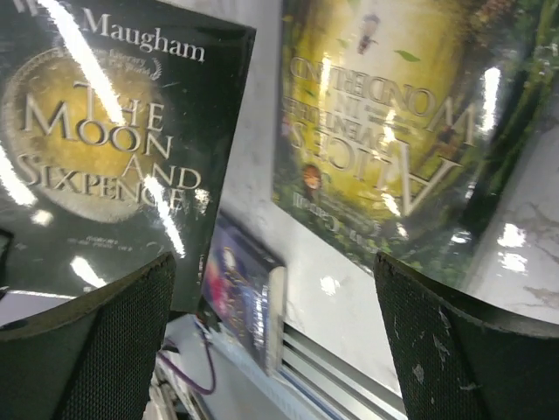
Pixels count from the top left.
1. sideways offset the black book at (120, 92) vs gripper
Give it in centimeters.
That's 8.6 cm to the left.
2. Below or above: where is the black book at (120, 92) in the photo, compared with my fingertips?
The black book at (120, 92) appears above the fingertips in the photo.
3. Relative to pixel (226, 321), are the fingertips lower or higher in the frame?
The fingertips are higher in the frame.
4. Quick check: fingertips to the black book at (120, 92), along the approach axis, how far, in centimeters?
9.5 cm.
